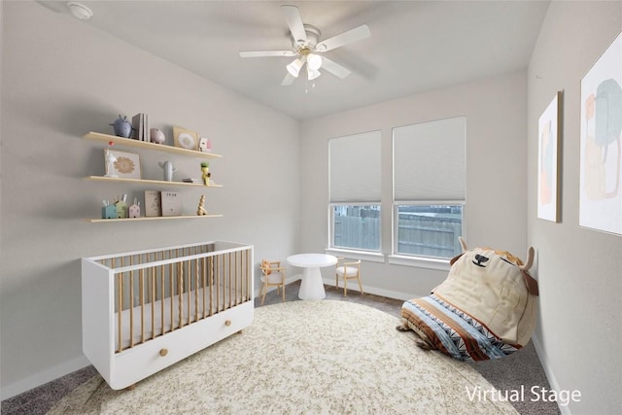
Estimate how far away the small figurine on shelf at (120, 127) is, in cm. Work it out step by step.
Opposite edges: (120, 114), (120, 137)
True span ≈ 17.9 cm
Apparent span = 137 - 114 = 23 px
Focal length ≈ 260 px
Distance from the camera = focal length × true span / apparent span = 260 × 17.9 / 23 = 202.3 cm
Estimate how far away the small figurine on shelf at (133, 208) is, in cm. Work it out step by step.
Opposite edges: (134, 198), (135, 218)
True span ≈ 16.7 cm
Apparent span = √((135 - 134)² + (218 - 198)²) = 20 px
Distance from the camera = focal length × true span / apparent span = 260 × 16.7 / 20 = 217.1 cm
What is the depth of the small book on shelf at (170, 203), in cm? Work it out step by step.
Opposite edges: (170, 191), (170, 216)
True span ≈ 24.2 cm
Apparent span = 216 - 191 = 25 px
Distance from the camera = focal length × true span / apparent span = 260 × 24.2 / 25 = 251.7 cm
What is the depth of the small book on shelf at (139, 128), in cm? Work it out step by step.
Opposite edges: (139, 113), (138, 140)
True span ≈ 22.8 cm
Apparent span = √((139 - 138)² + (140 - 113)²) = 27 px
Distance from the camera = focal length × true span / apparent span = 260 × 22.8 / 27 = 219.6 cm
